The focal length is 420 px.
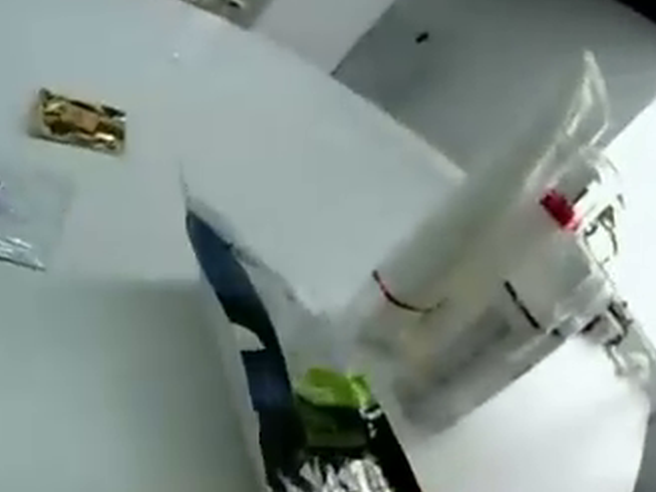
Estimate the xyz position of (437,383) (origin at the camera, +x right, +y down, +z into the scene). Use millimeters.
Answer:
(54, 64, 190)

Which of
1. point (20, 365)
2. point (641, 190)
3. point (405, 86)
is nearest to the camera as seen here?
point (20, 365)

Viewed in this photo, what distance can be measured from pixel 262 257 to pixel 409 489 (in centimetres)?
13.8

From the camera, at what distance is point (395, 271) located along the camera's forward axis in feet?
0.682

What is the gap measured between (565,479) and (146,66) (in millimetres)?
524

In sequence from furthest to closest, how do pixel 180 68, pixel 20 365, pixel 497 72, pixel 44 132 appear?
pixel 497 72 > pixel 180 68 > pixel 44 132 > pixel 20 365

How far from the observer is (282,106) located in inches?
19.97

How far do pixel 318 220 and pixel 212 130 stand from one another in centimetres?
11.1

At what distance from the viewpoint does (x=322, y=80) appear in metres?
0.953

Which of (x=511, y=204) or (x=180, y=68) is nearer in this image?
(x=511, y=204)

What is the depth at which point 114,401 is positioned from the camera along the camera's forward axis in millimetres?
112

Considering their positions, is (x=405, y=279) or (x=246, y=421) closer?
(x=246, y=421)

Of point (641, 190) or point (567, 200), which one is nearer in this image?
point (567, 200)

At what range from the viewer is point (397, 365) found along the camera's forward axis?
0.225 metres

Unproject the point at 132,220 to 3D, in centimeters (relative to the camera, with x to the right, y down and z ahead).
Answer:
(-9.0, -1.5, 18.2)

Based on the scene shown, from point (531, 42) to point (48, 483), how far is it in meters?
3.142

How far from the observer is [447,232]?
0.194 meters

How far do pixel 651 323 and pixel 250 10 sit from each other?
9.704ft

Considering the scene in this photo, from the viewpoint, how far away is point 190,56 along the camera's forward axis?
0.460 metres

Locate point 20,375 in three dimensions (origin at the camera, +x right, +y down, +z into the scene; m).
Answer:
(-0.091, 0.034, 0.096)

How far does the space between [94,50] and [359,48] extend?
337.5cm

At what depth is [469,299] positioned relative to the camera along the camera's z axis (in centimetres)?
23.0

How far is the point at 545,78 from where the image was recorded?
7.690 feet
